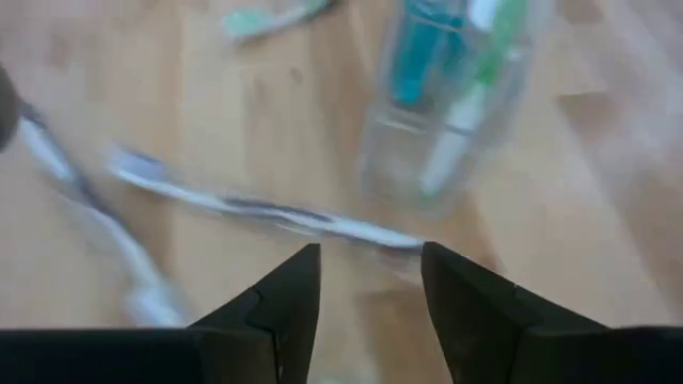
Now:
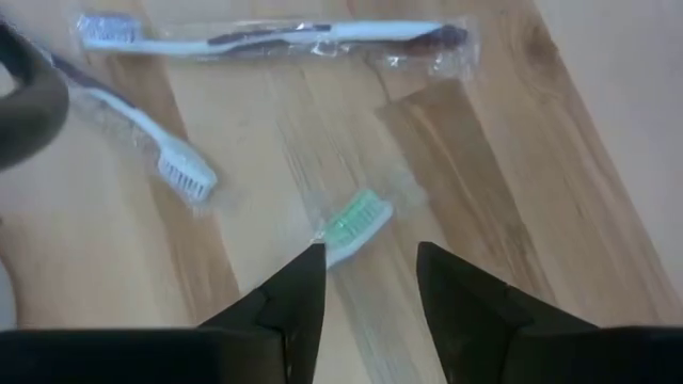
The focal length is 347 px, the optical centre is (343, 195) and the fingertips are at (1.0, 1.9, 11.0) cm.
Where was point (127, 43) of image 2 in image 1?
[149, 181]
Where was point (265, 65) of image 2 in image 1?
[263, 233]
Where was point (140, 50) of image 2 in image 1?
[157, 189]
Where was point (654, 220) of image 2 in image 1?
out of view
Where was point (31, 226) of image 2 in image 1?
out of view
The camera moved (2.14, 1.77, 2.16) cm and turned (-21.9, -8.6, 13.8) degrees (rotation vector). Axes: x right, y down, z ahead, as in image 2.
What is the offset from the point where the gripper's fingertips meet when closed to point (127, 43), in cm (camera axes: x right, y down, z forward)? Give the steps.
Match in image 1: (149, 181)
Lens distortion: small
Corrected for the turn = (149, 181) rotated by (21.9, 8.6, -13.8) degrees = (189, 89)
Disparity in x = 189 - 127 = 62 px
Pixels from centre = 189 - 343 = -154 px
Depth = (focal length * move right - pixels from centre * move ahead) / disparity = (347 * 2.14 - (-154) * 2.16) / 62 = (742.58 - (-332.64)) / 62 = 1075.22 / 62 = 17.3 cm
Right of the camera ≈ -10.9 cm
Down from the camera ≈ -7.7 cm
Offset = (right, down, depth) - fingertips = (-10.9, -7.7, 17.3) - (1.0, 1.9, 11.0) = (-11.9, -9.6, 6.3) cm
Would closing now pinch that exact spot? no
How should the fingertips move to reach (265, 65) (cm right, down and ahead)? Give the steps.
Match in image 1: (263, 233)
Lens distortion: small
Corrected for the turn = (263, 233) rotated by (21.9, 8.6, -13.8) degrees = (310, 112)
Disparity in y = 112 - 65 = 47 px
Pixels from centre = 112 - 195 = -83 px
Depth = (focal length * move down - pixels from centre * move ahead) / disparity = (347 * 1.77 - (-83) * 2.16) / 47 = (614.19 - (-179.28)) / 47 = 793.47 / 47 = 16.9 cm
Right of the camera = (x - centre x) * depth / focal length = (265 - 343) * 16.9 / 347 = -3.8 cm
Down from the camera = (y - centre y) * depth / focal length = (65 - 195) * 16.9 / 347 = -6.3 cm
Offset = (right, down, depth) - fingertips = (-3.8, -6.3, 16.9) - (1.0, 1.9, 11.0) = (-4.8, -8.2, 5.9) cm
Would closing now pinch that exact spot? no
